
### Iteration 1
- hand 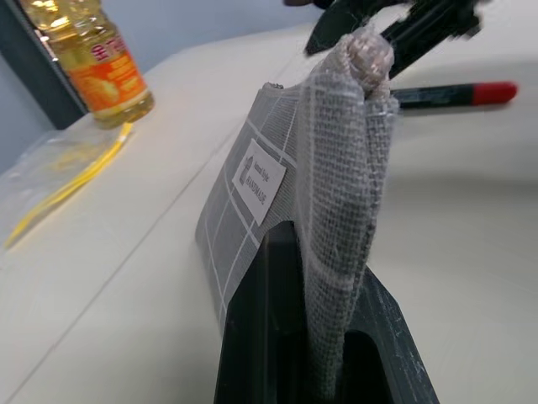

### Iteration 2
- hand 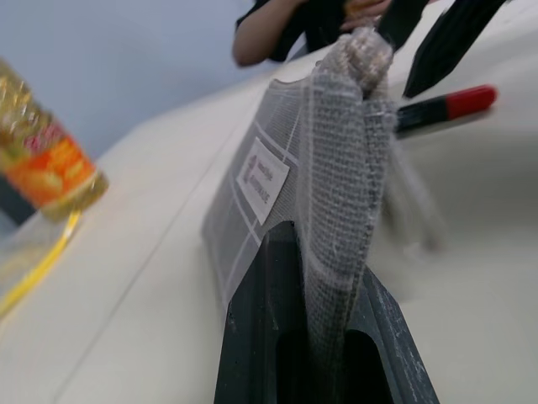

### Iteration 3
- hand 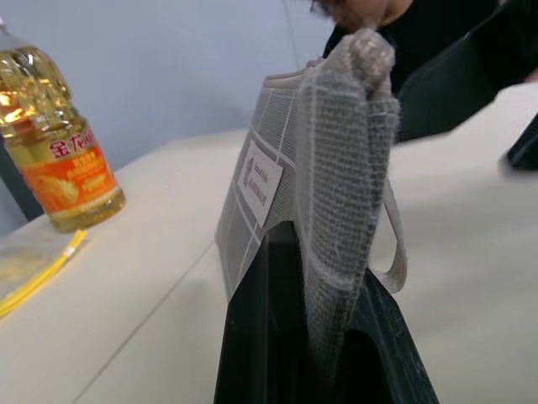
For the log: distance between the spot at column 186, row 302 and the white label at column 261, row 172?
146 mm.
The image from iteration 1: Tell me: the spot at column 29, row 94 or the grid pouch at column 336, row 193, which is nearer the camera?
The grid pouch at column 336, row 193.
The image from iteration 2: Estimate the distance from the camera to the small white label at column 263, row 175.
139 mm.
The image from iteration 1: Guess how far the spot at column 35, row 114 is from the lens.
823 mm.
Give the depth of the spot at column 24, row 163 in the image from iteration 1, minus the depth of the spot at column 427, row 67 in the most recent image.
356 mm.
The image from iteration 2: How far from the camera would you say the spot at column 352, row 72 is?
62 mm.
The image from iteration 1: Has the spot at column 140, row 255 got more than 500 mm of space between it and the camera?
No.
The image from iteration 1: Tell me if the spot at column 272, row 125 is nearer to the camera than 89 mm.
No.
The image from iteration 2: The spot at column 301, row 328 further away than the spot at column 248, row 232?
No.
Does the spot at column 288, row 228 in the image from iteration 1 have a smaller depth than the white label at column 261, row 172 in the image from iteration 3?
Yes.
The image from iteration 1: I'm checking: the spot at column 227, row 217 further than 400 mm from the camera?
No.
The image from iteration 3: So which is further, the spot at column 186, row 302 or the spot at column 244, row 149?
The spot at column 186, row 302.
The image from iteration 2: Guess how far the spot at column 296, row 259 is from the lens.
72 mm.
